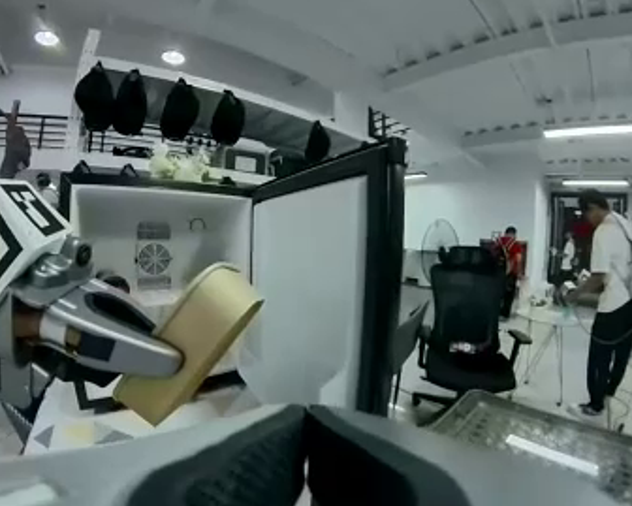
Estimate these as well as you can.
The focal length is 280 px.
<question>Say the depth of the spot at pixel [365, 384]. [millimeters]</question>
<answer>316 mm or so.</answer>
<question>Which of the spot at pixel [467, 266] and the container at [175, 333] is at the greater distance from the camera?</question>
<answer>The spot at pixel [467, 266] is more distant.</answer>
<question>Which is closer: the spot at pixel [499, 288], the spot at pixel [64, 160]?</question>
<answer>The spot at pixel [64, 160] is in front.</answer>
